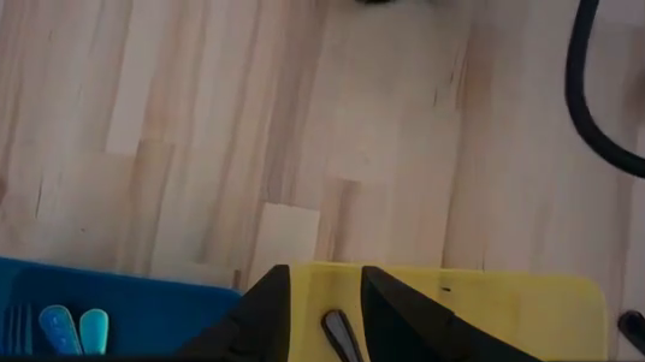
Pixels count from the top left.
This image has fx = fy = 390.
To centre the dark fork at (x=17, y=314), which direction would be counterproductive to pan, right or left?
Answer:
Right.
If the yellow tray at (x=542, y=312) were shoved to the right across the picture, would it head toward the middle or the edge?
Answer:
The edge.
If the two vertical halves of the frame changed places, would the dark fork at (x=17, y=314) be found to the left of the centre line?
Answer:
No.
